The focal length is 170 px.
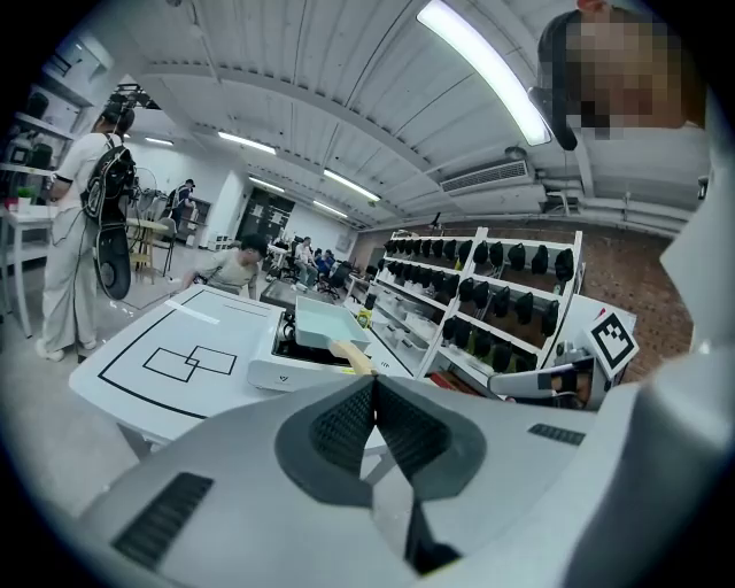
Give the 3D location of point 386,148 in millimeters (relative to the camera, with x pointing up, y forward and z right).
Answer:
(1993, 1975, 206)

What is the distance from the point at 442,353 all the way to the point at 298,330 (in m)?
1.884

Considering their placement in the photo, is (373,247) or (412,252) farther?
(373,247)

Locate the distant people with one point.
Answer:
(307, 253)

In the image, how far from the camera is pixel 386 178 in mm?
3161

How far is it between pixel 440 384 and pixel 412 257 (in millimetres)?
2203

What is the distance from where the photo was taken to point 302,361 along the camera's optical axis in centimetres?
30.1

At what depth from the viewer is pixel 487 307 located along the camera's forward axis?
6.572 ft

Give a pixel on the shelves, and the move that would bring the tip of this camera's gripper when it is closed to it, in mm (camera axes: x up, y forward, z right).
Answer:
(505,283), offset (150, 1262, 1235)

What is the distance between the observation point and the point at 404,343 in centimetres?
215.9

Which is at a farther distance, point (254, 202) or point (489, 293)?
point (254, 202)

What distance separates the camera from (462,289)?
5.617 ft

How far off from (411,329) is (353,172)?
3.449 m

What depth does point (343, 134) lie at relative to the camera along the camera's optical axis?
2.191 metres

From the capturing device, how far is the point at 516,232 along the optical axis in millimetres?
1919

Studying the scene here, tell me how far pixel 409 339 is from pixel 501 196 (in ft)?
7.462

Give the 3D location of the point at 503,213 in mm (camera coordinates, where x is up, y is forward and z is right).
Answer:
(1194, 2071, 1955)

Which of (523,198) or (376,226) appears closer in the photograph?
(523,198)

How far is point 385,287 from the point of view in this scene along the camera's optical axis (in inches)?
121.45
